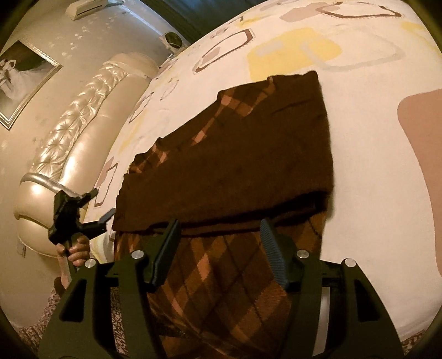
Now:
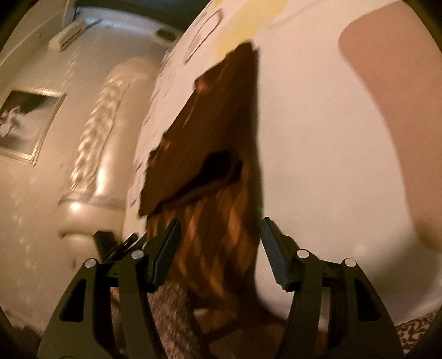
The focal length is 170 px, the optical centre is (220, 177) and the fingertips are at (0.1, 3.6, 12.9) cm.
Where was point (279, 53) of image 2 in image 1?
[343, 99]
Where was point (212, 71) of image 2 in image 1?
[246, 88]
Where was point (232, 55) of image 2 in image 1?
[292, 80]
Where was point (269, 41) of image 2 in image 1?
[328, 81]
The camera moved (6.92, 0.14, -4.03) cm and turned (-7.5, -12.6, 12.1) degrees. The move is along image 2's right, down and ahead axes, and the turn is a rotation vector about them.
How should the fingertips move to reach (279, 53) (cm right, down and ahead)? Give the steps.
In image 1: (343, 99)
Lens distortion: too large to triangulate
Depth: about 13.2 cm
Right of the camera: about 6.1 cm
Down from the camera: about -12.7 cm
Offset = (right, down, depth) - fingertips = (6.1, -12.7, 13.2) - (0.1, 3.6, 12.9) = (6.0, -16.3, 0.3) cm
Would the fingertips close on that exact spot? no
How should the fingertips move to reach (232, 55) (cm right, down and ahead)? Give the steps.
In image 1: (292, 80)
Lens distortion: too large to triangulate
Depth: about 19.1 cm
Right of the camera: about 1.7 cm
Down from the camera: about -17.0 cm
Offset = (right, down, depth) - fingertips = (1.7, -17.0, 19.1) - (0.1, 3.6, 12.9) = (1.6, -20.6, 6.2) cm
Would the fingertips close on that exact spot? no
